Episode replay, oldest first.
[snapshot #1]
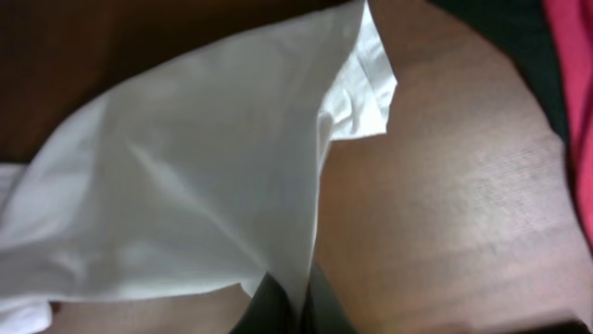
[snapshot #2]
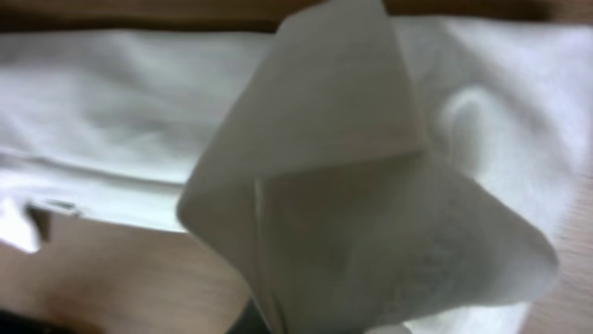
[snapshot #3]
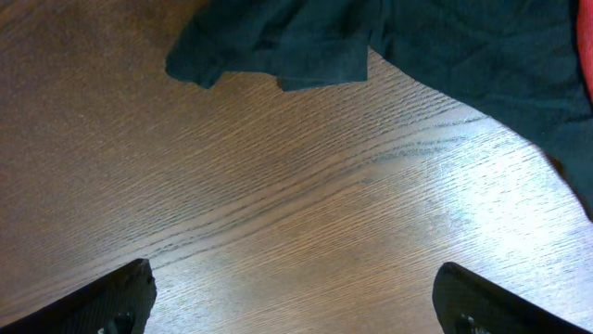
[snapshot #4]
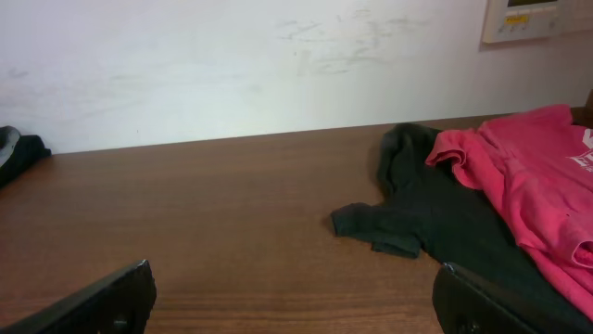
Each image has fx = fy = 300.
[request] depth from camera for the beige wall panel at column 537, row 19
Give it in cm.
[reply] 53.8 cm
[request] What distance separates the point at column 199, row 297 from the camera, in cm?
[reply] 29.4 cm
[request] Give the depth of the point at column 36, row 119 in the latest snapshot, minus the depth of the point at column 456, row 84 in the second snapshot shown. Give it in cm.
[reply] 52.5 cm
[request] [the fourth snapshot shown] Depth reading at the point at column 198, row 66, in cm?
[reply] 58.1 cm
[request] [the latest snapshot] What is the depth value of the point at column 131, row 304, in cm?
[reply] 8.1 cm
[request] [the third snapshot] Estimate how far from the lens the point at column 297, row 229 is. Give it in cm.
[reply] 21.1 cm
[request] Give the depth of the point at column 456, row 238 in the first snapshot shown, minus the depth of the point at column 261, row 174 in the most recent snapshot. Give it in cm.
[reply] -20.4 cm
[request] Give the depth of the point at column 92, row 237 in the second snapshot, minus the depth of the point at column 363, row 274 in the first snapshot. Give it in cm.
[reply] -9.9 cm
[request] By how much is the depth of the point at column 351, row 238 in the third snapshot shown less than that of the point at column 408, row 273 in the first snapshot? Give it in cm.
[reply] 10.1 cm
